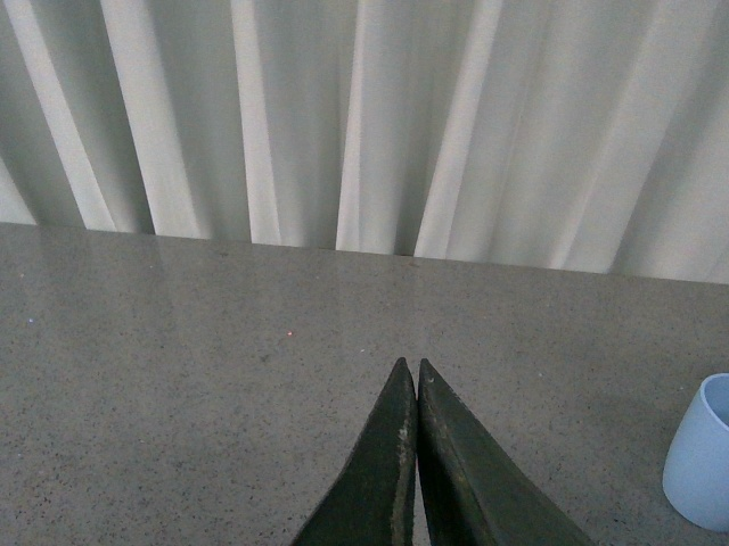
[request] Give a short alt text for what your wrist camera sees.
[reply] Light blue cup on a speckled grey surface
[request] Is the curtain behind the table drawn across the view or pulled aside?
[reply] It is drawn all the way across the view.
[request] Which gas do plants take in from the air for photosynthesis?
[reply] Carbon dioxide
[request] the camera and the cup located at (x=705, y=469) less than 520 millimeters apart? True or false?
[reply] True.
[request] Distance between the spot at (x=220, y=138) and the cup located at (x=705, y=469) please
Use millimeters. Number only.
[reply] 637
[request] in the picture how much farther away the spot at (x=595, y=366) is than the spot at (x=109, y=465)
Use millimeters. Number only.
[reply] 118
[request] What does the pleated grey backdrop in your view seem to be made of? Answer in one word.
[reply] Fabric
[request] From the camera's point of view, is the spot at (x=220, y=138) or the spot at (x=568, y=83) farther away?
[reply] spot at (x=220, y=138)
